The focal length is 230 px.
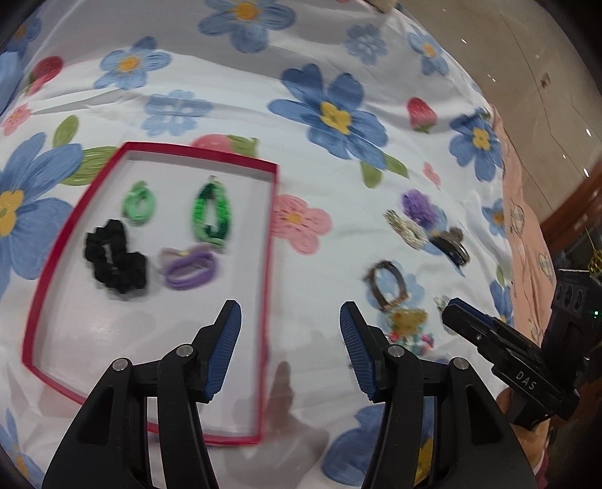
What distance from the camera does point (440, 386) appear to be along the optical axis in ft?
0.199

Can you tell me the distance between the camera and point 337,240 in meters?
0.278

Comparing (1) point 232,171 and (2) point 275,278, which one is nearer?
(2) point 275,278

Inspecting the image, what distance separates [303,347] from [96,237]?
0.221 m

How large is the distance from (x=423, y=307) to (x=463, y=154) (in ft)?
1.837

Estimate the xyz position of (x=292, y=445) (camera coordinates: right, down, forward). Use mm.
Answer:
(2, 161, 139)

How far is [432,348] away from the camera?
0.791 feet

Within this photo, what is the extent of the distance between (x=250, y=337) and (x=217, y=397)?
6.0 cm

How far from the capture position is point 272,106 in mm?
362

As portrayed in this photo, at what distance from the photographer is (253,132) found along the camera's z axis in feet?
1.032

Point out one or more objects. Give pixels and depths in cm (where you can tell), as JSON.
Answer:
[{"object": "light green tie", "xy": [139, 205]}, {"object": "black scrunchie", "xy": [115, 261], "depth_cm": 15.8}, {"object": "green braided band", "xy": [212, 215]}, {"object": "purple hair tie", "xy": [190, 265]}, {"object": "red-rimmed tray", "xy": [265, 241]}, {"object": "shiny floor", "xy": [527, 56]}]

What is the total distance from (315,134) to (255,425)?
16.46 inches

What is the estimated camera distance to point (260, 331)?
186 millimetres

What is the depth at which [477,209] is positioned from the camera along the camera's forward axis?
524 mm

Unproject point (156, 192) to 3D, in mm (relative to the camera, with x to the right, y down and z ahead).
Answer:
(-152, -63, 229)

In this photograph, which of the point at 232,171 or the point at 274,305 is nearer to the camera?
the point at 274,305

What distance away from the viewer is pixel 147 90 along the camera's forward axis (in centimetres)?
26.1

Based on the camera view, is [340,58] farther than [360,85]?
No
